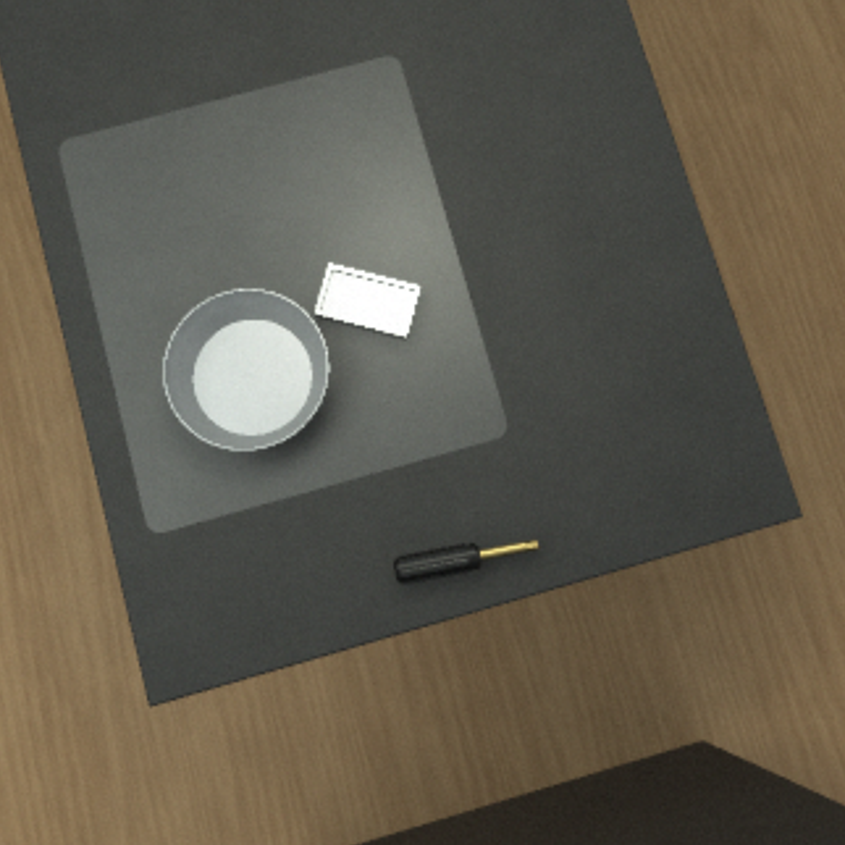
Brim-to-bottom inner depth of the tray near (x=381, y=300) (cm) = 0.8cm
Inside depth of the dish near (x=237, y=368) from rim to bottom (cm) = 3.0cm
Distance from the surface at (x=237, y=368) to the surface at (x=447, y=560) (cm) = 22.4cm
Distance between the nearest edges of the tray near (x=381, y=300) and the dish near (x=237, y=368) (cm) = 1.3cm
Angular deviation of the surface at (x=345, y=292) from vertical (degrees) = 89°
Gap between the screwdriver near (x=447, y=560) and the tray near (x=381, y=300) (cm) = 16.7cm
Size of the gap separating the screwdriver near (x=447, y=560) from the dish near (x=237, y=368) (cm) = 12.1cm
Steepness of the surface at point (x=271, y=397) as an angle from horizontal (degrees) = 0°
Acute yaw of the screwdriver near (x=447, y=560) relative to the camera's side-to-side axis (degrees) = 10°
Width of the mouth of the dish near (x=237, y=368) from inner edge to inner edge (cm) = 12.3cm
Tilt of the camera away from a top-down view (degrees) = 10°
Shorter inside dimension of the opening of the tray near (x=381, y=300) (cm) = 3.6cm
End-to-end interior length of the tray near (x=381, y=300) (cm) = 6.8cm
